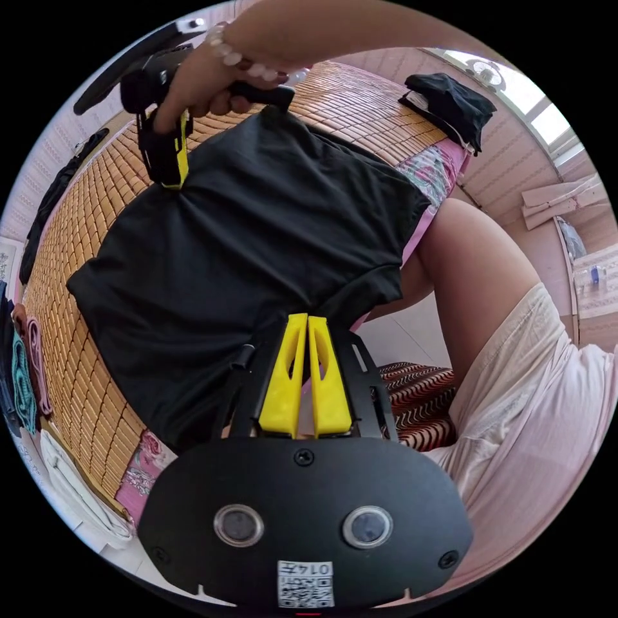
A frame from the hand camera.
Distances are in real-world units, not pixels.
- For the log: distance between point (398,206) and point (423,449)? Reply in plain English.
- About 369 millimeters apart.
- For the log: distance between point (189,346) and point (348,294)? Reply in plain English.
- About 163 millimeters apart.
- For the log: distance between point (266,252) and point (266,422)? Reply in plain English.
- About 146 millimeters apart.
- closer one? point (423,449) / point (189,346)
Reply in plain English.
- That would be point (189,346).
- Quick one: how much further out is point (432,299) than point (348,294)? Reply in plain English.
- by 658 millimeters
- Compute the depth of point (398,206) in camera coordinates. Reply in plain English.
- 202 millimeters from the camera.
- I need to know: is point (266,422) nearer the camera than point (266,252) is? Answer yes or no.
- yes
